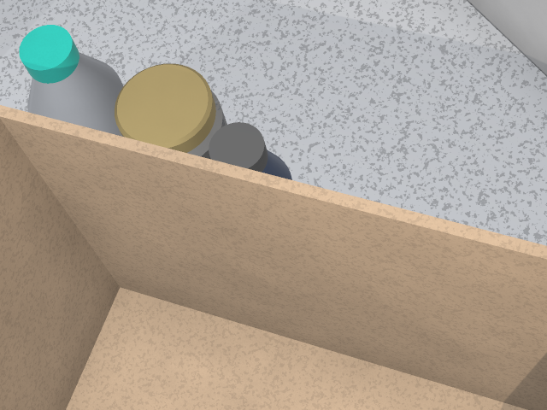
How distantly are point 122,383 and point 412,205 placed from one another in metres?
0.22

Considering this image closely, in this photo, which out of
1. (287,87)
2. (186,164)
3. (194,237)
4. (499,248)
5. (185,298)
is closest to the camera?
(499,248)

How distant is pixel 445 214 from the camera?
2.288 ft

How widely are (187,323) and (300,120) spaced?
0.16 metres

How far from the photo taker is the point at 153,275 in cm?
65.4

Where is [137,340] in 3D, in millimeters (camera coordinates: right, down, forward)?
(-87, 86, 686)

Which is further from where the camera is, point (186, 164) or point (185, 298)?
point (185, 298)

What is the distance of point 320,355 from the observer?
2.177 feet

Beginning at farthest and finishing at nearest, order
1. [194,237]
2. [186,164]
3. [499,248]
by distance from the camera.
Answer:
[194,237] → [186,164] → [499,248]

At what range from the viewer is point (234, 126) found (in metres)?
0.57

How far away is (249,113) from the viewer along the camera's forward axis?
754 mm

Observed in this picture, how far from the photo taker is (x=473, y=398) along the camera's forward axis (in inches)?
25.14

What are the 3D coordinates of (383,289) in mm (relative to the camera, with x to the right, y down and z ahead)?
(55, 42, 537)

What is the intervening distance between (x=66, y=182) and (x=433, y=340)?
21.3 centimetres

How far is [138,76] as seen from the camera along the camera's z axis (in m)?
0.61

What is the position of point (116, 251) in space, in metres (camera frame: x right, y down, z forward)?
(-0.093, 0.028, 0.637)

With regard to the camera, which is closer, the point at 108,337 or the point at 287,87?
the point at 108,337

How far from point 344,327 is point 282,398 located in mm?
72

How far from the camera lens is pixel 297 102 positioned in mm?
752

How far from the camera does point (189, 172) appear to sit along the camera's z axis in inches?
19.37

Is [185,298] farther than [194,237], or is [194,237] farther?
[185,298]

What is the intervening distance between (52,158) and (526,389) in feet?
0.95

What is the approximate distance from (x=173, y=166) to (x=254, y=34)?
1.021 feet
